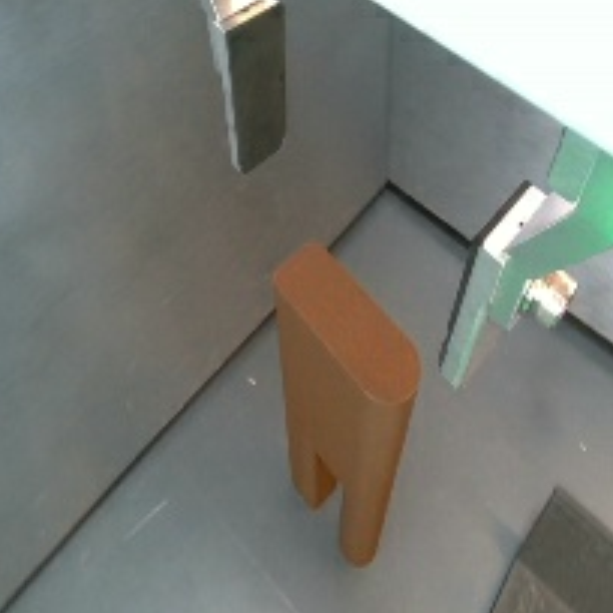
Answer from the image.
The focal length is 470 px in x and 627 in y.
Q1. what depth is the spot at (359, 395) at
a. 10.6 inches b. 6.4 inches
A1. b

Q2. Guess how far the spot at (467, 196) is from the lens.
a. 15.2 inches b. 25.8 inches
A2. a

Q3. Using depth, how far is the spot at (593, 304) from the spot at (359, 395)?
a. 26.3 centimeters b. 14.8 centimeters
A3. a

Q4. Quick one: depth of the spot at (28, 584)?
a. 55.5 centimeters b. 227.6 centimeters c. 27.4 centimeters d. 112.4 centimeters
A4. c

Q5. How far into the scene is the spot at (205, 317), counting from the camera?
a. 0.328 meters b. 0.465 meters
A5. a

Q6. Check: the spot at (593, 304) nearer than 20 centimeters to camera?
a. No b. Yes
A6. a

